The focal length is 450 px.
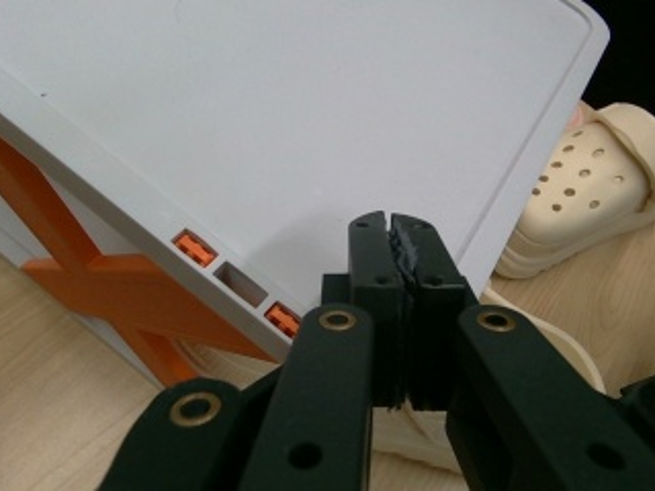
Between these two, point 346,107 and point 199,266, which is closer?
point 199,266

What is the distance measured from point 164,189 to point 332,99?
6.0 centimetres

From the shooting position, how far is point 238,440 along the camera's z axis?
0.056m

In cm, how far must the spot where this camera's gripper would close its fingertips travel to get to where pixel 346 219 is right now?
1.5

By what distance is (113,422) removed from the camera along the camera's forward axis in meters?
0.230

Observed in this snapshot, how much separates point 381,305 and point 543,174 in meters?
0.291

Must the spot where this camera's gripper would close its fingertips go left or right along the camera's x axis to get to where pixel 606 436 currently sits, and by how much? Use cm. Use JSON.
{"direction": "right", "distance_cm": 1.7}

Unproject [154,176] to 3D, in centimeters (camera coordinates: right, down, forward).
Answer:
(-4.2, -1.7, 11.0)

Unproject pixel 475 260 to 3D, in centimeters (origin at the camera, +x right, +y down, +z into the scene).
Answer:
(4.1, 0.4, 12.2)

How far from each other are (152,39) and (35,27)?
2.9cm

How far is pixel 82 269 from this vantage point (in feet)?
0.516

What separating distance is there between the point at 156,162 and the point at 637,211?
387 mm

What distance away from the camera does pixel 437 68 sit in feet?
0.533

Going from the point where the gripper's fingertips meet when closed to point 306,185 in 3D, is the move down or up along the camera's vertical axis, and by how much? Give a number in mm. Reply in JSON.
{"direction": "up", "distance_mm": 18}

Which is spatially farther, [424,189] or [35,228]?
[35,228]

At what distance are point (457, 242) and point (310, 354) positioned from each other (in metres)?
0.076

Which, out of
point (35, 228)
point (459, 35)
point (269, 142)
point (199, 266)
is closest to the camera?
point (199, 266)

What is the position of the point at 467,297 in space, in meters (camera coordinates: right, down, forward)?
(0.025, 0.009, 0.077)

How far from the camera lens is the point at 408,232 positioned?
0.093 metres

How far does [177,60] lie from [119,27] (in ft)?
0.062

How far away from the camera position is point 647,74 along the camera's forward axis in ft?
1.754

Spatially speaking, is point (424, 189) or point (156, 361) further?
point (156, 361)

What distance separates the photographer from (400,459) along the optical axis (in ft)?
0.843

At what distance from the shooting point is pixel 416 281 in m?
0.079

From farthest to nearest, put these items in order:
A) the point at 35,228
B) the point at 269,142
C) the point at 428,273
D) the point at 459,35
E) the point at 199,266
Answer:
the point at 459,35, the point at 35,228, the point at 269,142, the point at 199,266, the point at 428,273

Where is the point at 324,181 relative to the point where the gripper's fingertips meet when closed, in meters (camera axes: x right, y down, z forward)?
(-0.015, -0.020, 0.012)

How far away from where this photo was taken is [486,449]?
6.9 cm
